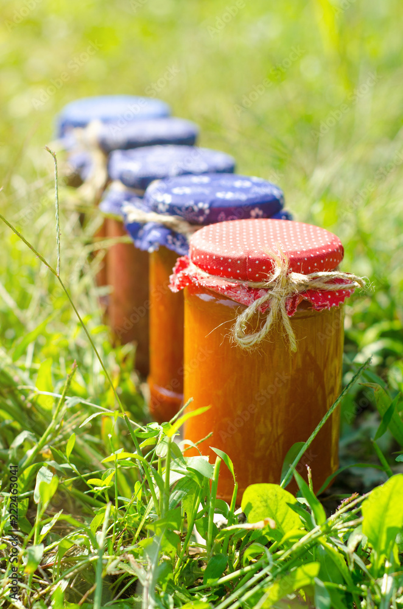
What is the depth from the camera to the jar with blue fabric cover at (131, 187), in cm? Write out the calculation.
Edges: (227, 154), (135, 367)
Actual span across the line of sight ~ 15.0 cm
Apparent span = sqrt((227 - 135)**2 + (367 - 154)**2) = 232 px
Focal length ~ 1450 px
Distance = focal length * actual span / apparent span = 1450 * 15.0 / 232 = 93.8 cm
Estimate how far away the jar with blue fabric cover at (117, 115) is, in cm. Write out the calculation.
Edges: (67, 179), (166, 104)
Actual span across the line of sight ~ 9.2 cm
Apparent span = sqrt((166 - 67)**2 + (179 - 104)**2) = 124 px
Distance = focal length * actual span / apparent span = 1450 * 9.2 / 124 = 107.6 cm
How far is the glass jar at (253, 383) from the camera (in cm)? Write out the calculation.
Edges: (238, 305), (238, 504)
Actual span across the line of sight ~ 10.6 cm
Apparent span = 504 - 305 = 199 px
Distance = focal length * actual span / apparent span = 1450 * 10.6 / 199 = 77.2 cm
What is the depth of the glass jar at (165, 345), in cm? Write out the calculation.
Edges: (166, 248), (165, 421)
Actual span across the line of sight ~ 10.4 cm
Apparent span = sqrt((166 - 165)**2 + (421 - 248)**2) = 173 px
Distance = focal length * actual span / apparent span = 1450 * 10.4 / 173 = 87.2 cm
